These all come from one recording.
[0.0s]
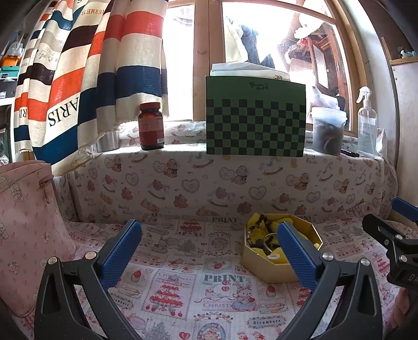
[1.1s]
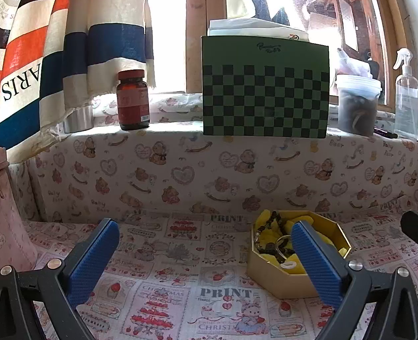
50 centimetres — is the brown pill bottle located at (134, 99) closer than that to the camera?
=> Yes
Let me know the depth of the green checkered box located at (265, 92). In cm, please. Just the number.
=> 23.8
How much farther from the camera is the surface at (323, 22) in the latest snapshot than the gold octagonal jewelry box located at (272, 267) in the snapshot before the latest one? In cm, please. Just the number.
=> 62.3
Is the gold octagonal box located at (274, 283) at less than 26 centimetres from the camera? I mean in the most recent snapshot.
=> Yes
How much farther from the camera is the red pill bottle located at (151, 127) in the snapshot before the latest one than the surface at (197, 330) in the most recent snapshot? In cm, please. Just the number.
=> 17.2
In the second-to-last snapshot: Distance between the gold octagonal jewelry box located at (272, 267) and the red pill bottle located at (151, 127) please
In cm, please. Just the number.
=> 32.4
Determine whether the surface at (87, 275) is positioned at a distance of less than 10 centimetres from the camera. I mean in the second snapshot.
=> Yes
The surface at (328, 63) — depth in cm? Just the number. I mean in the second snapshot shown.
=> 21.3
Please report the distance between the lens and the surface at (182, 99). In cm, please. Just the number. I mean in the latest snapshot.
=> 39.2
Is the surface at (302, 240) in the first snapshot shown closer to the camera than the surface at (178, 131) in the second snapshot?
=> Yes
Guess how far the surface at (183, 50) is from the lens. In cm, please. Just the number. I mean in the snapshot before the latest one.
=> 40.9
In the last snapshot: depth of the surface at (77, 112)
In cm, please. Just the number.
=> 33.9
